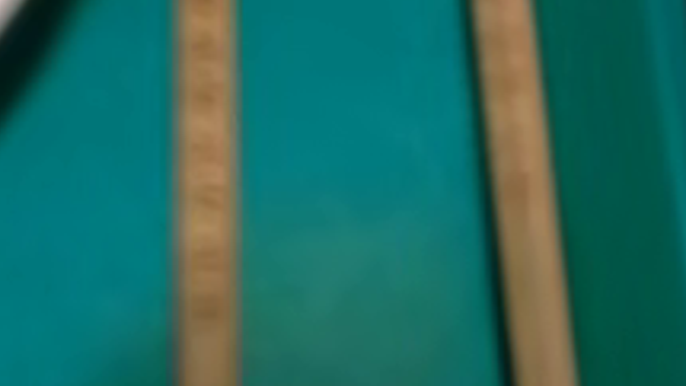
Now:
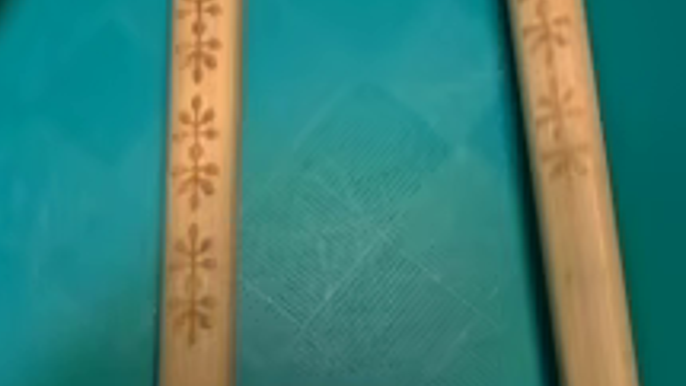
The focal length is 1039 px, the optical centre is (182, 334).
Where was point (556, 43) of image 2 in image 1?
[516, 90]
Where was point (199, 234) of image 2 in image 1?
[208, 242]
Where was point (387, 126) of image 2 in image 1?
[371, 158]
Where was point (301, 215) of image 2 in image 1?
[298, 231]
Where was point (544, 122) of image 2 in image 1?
[504, 154]
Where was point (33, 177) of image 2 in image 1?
[74, 195]
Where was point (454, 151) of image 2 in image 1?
[427, 181]
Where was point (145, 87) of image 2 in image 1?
[169, 122]
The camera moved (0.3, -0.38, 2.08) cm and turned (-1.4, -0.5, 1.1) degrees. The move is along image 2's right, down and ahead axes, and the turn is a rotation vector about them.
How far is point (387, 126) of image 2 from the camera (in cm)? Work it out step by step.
In image 1: (371, 158)
Lens distortion: small
Without the rotation = (371, 158) rotated by (1.4, 0.5, -1.1) degrees = (378, 128)
Shift in x = 378 − 387 = -9 px, too small to triangulate
Depth ≈ 11.0 cm
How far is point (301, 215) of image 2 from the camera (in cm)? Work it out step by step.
In image 1: (298, 231)
Lens distortion: small
Without the rotation = (298, 231) rotated by (1.4, 0.5, -1.1) degrees = (305, 203)
Shift in y = 203 − 215 = -12 px
Pixels from centre = 203 − 334 = -131 px
Depth = (focal length × move down − pixels from centre × move ahead) ÷ shift = (1039 × (-0.38) − (-131) × 2.08) ÷ (-12) = (-394.82 − (-272.48)) ÷ (-12) = -122.34 ÷ (-12) = 10.2 cm
